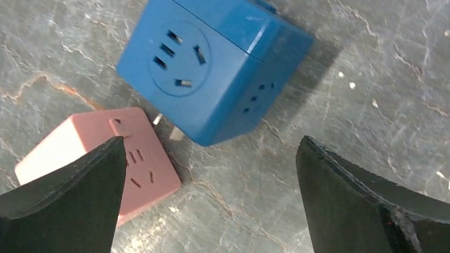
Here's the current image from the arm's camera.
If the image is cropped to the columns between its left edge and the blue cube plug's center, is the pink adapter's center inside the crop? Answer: yes
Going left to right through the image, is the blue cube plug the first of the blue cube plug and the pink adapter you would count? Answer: no
